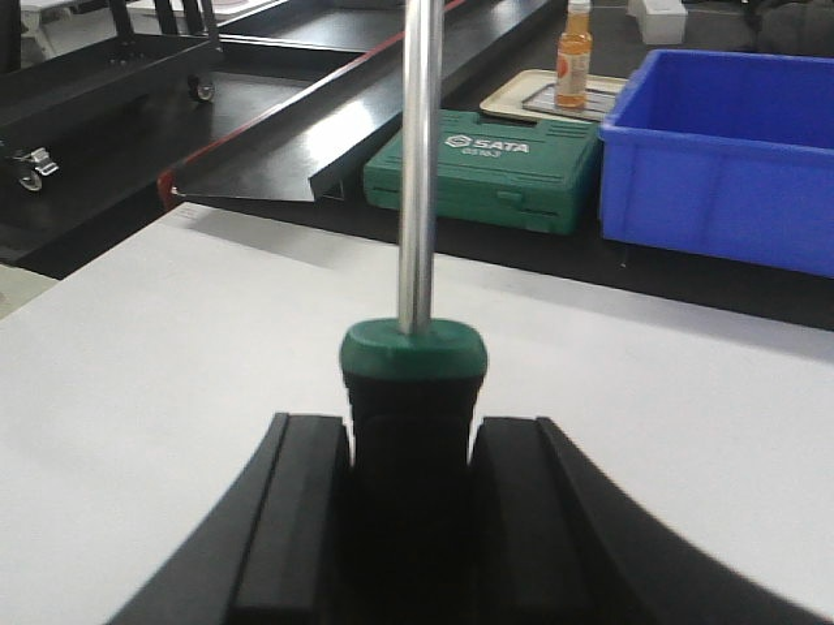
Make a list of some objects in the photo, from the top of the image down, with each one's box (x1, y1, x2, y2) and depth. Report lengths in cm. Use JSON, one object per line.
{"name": "orange bottle", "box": [555, 0, 593, 108], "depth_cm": 122.7}
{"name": "black metal cart", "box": [0, 0, 222, 191], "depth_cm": 159.0}
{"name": "blue plastic bin", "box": [601, 51, 834, 277], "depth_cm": 76.4}
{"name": "beige tray", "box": [480, 69, 627, 122], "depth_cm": 134.0}
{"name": "green tool case", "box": [364, 111, 601, 234], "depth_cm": 92.4}

